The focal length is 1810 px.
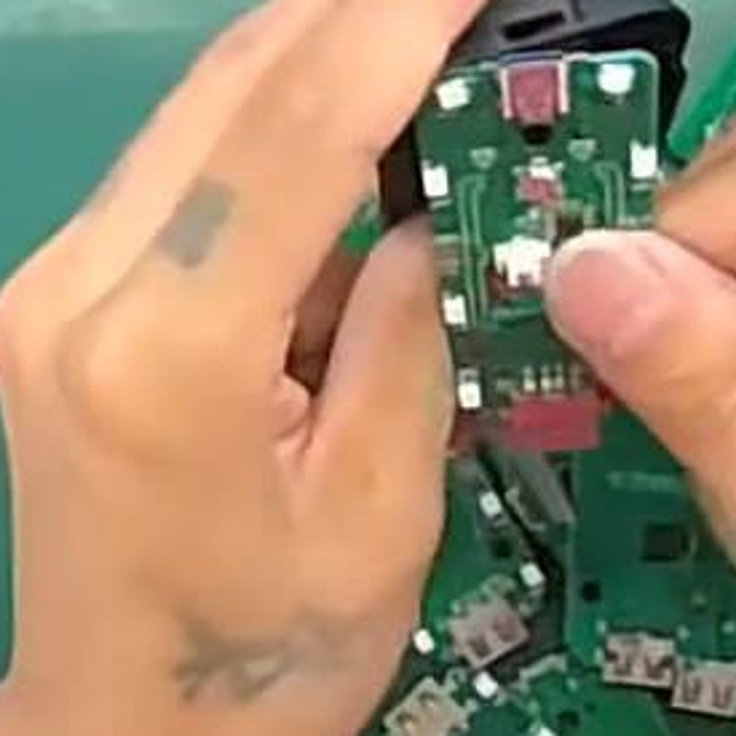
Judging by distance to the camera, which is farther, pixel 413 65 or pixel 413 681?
pixel 413 681

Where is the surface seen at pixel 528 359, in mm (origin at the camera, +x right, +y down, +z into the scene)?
(24, -1, 267)

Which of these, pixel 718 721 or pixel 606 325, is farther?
pixel 718 721

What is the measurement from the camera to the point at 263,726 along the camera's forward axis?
258 millimetres

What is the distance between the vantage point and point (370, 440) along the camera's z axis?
26.0cm

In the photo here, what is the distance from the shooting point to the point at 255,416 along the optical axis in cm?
23.9

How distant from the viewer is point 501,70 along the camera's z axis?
23.6 centimetres

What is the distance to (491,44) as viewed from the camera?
0.784ft

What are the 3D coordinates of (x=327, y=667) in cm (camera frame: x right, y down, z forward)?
(-0.6, 4.3, 26.1)

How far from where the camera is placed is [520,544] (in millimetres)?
349

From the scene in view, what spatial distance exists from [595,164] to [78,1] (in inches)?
5.85

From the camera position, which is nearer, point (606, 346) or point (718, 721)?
point (606, 346)

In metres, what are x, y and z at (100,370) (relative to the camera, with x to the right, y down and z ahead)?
(-0.034, 0.000, 0.233)

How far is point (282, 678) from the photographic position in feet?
0.842

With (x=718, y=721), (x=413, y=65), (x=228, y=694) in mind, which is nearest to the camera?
(x=413, y=65)

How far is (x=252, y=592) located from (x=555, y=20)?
0.088m

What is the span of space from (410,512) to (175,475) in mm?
41

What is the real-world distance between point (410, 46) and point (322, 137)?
1.6cm

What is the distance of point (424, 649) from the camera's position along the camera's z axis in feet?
1.151

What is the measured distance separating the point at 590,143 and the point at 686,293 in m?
0.024

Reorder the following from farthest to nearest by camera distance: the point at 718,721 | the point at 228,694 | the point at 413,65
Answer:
the point at 718,721 → the point at 228,694 → the point at 413,65

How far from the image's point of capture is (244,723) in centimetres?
25.7
